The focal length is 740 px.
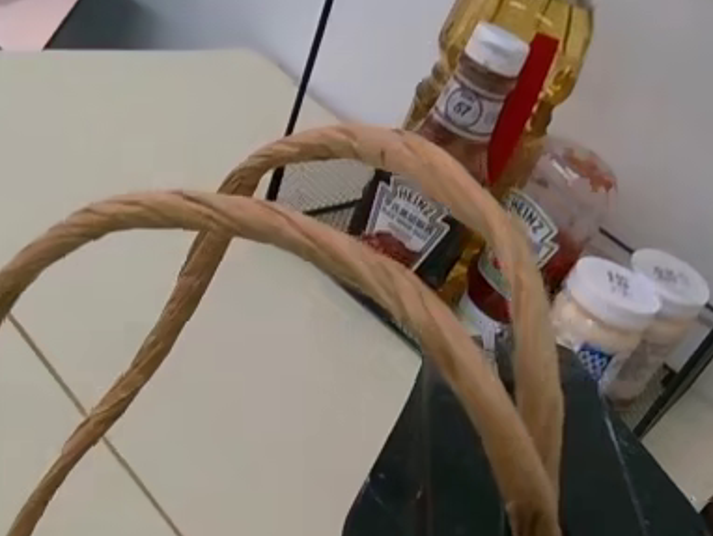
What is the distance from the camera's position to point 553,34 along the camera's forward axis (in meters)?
0.444

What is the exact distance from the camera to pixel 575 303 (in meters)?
0.437

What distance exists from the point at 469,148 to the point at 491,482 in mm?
402

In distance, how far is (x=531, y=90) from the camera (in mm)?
454

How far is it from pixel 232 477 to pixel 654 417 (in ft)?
0.973

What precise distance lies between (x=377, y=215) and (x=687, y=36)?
0.260m

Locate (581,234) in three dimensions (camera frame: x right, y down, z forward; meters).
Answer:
(0.141, -0.021, 0.454)

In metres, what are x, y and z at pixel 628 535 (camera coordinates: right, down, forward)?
(0.023, 0.022, 0.060)

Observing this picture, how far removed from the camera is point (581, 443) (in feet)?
0.223

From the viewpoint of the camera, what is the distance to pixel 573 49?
1.507 feet

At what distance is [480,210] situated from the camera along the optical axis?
0.225 ft

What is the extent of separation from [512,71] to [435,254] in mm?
123

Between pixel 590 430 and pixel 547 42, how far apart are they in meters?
0.416

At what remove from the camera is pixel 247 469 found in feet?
1.207

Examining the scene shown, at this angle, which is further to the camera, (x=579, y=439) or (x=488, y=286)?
(x=488, y=286)

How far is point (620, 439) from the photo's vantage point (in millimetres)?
69

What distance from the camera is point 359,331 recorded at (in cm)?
48.4

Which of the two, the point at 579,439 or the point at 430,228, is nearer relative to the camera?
the point at 579,439

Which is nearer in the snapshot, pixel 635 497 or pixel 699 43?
pixel 635 497

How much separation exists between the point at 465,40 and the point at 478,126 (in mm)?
56

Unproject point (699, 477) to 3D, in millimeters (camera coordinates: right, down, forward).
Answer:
(230, 141, 473)
